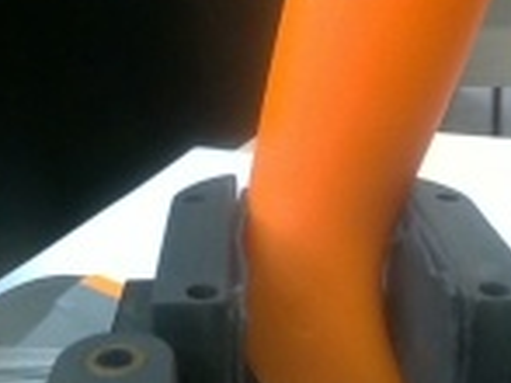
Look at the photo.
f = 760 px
Depth of the brush at x=345, y=214 from the viewer in cm?
=> 8.4
What distance separates the spot at pixel x=57, y=71 from the camera in cm?
=> 127.6
What's the camera depth reading for the spot at pixel x=123, y=210 in cm?
=> 56.1
What's the depth to the spot at pixel x=179, y=5 in cm?
=> 148.3
Straight-line distance, the brush at x=345, y=214 to the spot at pixel x=446, y=339 in cm?
=> 1.7
What is the Euclidean distance between the spot at pixel x=179, y=5 and the spot at pixel x=168, y=40 in cm?
=> 7.6
Where along the depth axis is the spot at pixel x=147, y=210, counting from the camera in cm?
=> 54.7
How far away does the spot at pixel x=33, y=57 sit from the point where this was shot in cm?
=> 124.3
